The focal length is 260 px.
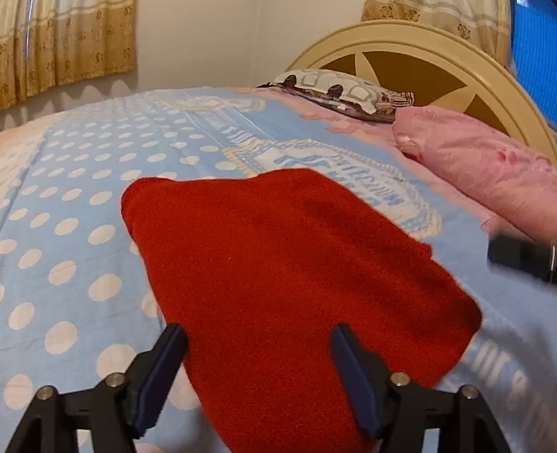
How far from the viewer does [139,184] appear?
231 millimetres

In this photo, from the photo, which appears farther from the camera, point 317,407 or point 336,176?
point 336,176

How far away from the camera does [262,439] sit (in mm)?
76

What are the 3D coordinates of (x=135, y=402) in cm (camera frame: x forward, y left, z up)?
(5.4, 4.1, -5.0)

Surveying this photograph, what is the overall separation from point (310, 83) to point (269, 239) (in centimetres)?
104.6

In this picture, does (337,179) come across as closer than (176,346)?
No

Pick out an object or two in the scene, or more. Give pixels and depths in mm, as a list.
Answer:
- blue polka-dot bedspread (50, 246): 191 mm
- folded red knitted garment (285, 293): 143 mm

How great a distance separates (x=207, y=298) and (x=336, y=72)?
1116 millimetres

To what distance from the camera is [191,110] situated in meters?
0.627

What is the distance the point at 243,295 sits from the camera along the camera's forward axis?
13.6 centimetres

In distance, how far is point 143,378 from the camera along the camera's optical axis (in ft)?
0.209

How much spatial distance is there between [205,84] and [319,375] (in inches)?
85.26

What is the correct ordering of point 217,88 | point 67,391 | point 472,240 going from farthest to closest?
point 217,88, point 472,240, point 67,391

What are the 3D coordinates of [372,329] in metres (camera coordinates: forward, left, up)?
(0.135, -0.055, -0.057)

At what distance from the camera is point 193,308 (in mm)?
126

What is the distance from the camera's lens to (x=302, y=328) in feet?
0.408

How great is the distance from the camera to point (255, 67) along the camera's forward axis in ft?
6.104

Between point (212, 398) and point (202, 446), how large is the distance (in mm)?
45
